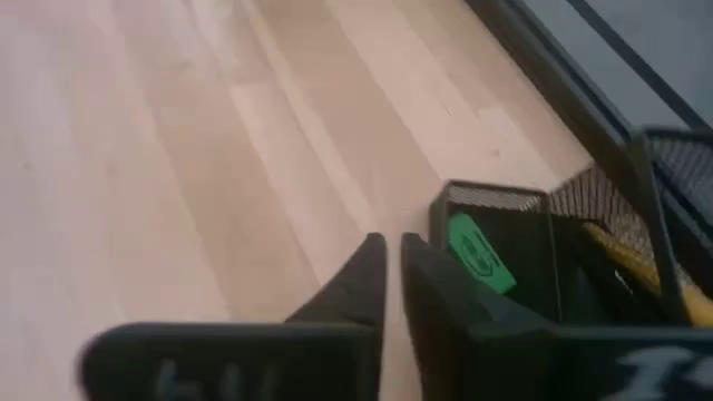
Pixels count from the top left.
**Question:** What's the depth to the spot at pixel (558, 241)? No need to be exact.
**Answer:** 184 mm

**Question:** Of the spot at pixel (492, 291) and the green eraser seen at (479, 255), which is a longer way from the camera?
**Answer:** the green eraser seen at (479, 255)

**Question:** what depth is the spot at pixel (537, 155) at
No need to be exact.
**Answer:** 231 mm

**Question:** Can you tell how much farther the camera is from the spot at pixel (104, 87) than from the spot at pixel (309, 306)? No need to be exact.
**Answer:** 165 mm

**Question:** What's the depth to the spot at pixel (220, 179)? No need to be exact.
**Answer:** 213 mm

**Question:** depth from camera for the spot at pixel (413, 292)
No need to be exact.
**Answer:** 89 mm

